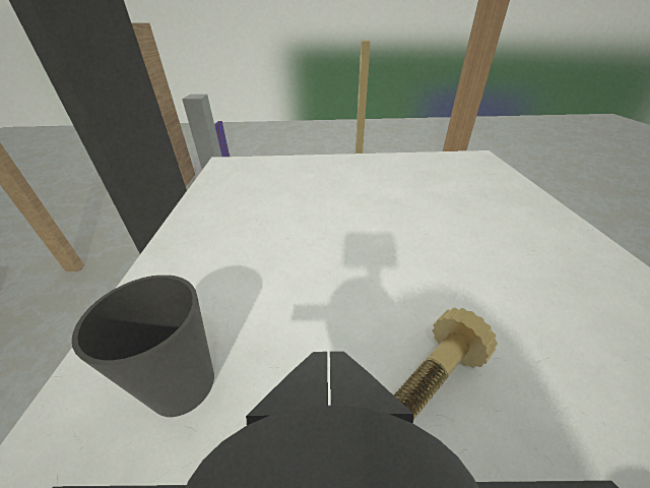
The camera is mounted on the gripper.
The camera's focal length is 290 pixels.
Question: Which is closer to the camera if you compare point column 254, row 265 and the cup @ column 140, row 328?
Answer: The cup @ column 140, row 328

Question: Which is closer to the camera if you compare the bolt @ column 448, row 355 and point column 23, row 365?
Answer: The bolt @ column 448, row 355

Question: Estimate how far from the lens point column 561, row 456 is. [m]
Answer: 0.20 meters

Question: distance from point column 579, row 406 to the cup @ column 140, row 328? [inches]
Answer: 14 inches

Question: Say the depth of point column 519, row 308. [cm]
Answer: 30 centimeters

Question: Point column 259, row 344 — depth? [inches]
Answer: 11 inches

